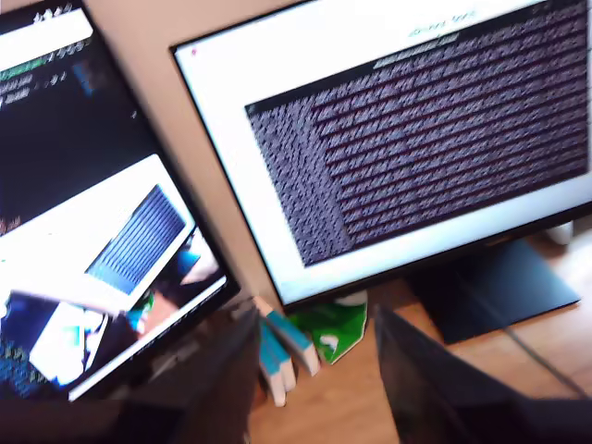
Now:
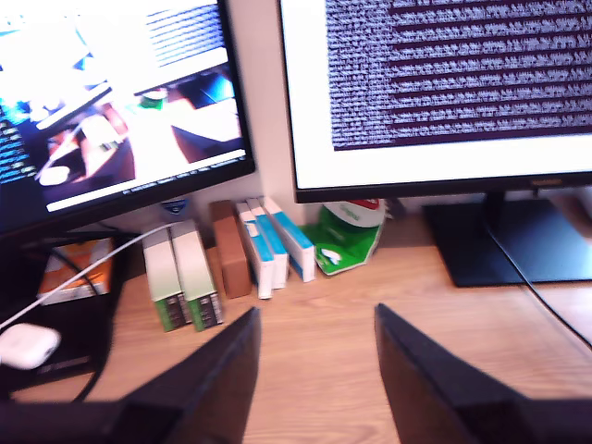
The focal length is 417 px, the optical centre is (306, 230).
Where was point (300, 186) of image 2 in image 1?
[284, 302]
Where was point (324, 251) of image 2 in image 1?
[322, 338]
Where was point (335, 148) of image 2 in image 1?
[305, 265]
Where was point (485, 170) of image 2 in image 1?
[441, 246]
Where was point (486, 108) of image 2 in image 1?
[425, 201]
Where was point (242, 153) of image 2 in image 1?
[224, 279]
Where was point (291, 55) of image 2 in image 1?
[245, 209]
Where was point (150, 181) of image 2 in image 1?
[150, 340]
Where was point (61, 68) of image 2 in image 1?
[47, 287]
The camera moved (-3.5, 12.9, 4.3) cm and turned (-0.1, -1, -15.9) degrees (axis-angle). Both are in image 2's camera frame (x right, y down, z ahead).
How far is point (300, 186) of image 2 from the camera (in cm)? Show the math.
Same point in image 1: (284, 302)
Lens distortion: small
With the camera's turn undone = (284, 302) rotated by (0.1, 1, 15.9) degrees = (272, 293)
Disparity in y = 293 - 186 = 107 px
Pixels from centre = 293 - 230 = 63 px
Depth = (focal length · move down - pixels from centre · move ahead) / disparity = (417 · 12.9 - 63 · 4.3) / 107 = (5379.3 - 270.9) / 107 = 5108.4 / 107 = 47.7 cm
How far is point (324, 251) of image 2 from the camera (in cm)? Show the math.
Same point in image 1: (322, 338)
Lens distortion: small
With the camera's turn undone = (322, 338) rotated by (0.1, 1, 15.9) degrees = (299, 339)
Disparity in y = 339 - 251 = 88 px
Pixels from centre = 339 - 230 = 109 px
Depth = (focal length · move down - pixels from centre · move ahead) / disparity = (417 · 12.9 - 109 · 4.3) / 88 = (5379.3 - 468.7) / 88 = 4910.6 / 88 = 55.8 cm
